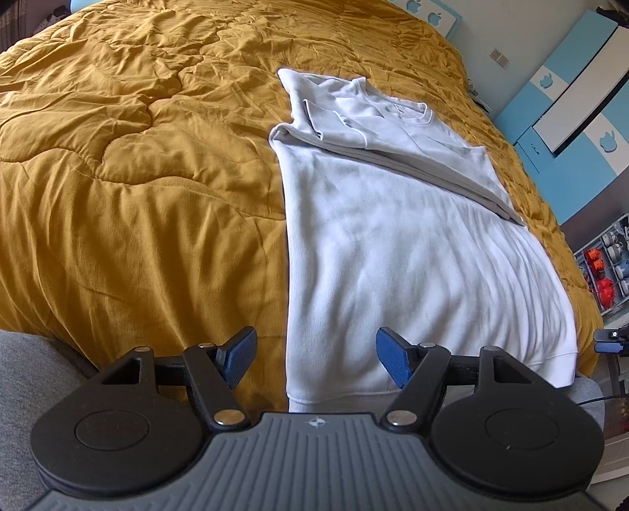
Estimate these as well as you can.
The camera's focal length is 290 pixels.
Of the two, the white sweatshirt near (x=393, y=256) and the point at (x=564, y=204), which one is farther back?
The point at (x=564, y=204)
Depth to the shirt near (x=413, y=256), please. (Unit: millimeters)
Approx. 238mm
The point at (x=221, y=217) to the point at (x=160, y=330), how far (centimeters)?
Approx. 8.4cm
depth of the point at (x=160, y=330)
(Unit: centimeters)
Approx. 15.8cm
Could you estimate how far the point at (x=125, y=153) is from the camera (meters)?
Approx. 0.178m
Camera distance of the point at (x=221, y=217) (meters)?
Approx. 0.188m
